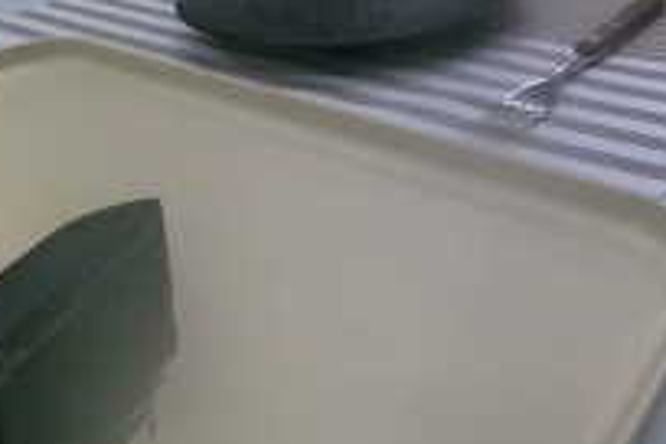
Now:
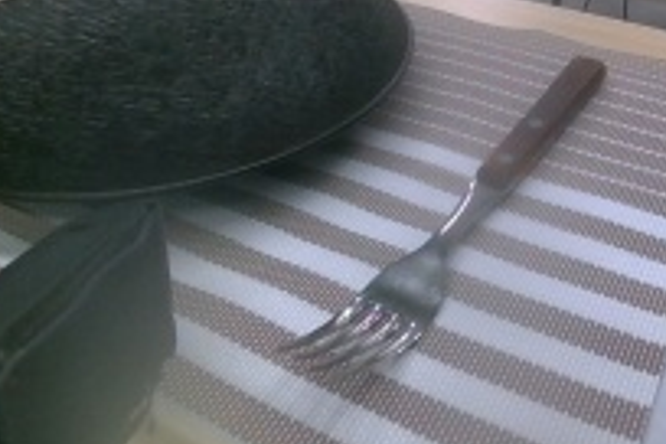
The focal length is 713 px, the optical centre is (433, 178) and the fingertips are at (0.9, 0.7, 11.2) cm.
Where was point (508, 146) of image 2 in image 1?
[596, 32]
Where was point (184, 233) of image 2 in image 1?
[377, 78]
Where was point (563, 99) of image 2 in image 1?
[635, 12]
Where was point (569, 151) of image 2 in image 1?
[639, 44]
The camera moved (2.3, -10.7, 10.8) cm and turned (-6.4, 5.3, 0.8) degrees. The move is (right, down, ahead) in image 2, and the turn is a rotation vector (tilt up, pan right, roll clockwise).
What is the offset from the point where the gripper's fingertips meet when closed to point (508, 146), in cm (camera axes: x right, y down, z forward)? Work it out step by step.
Match in image 1: (596, 32)
Lens distortion: small
Without the rotation = (596, 32) rotated by (6.4, -5.3, -0.8) degrees = (529, -52)
Disparity in y = -52 - 146 = -198 px
Pixels from centre = -52 - 178 = -230 px
Depth = (focal length × move down - pixels from centre × move ahead) / disparity = (713 × (-10.7) - (-230) × 10.8) / (-198) = (-7629.1 - (-2484)) / (-198) = -5145.1 / (-198) = 26.0 cm
Right of the camera = (x - centre x) × depth / focal length = (508 - 433) × 26.0 / 713 = 2.7 cm
Down from the camera = (y - centre y) × depth / focal length = (146 - 178) × 26.0 / 713 = -1.2 cm
Offset = (right, down, depth) - fingertips = (2.7, -1.2, 26.0) - (0.9, 0.7, 11.2) = (1.8, -1.9, 14.8) cm
Would closing now pinch that exact spot? no
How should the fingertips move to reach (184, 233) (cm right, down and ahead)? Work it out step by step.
Match in image 1: (377, 78)
Lens distortion: small
Without the rotation = (377, 78) rotated by (6.4, -5.3, -0.8) degrees = (306, -5)
Disparity in y = -5 - 233 = -238 px
Pixels from centre = -5 - 178 = -183 px
Depth = (focal length × move down - pixels from centre × move ahead) / disparity = (713 × (-10.7) - (-183) × 10.8) / (-238) = (-7629.1 - (-1976.4)) / (-238) = -5652.7 / (-238) = 23.8 cm
Right of the camera = (x - centre x) × depth / focal length = (184 - 433) × 23.8 / 713 = -8.3 cm
Down from the camera = (y - centre y) × depth / focal length = (233 - 178) × 23.8 / 713 = 1.8 cm
Offset = (right, down, depth) - fingertips = (-8.3, 1.8, 23.8) - (0.9, 0.7, 11.2) = (-9.2, 1.1, 12.6) cm
Would closing now pinch that exact spot? no
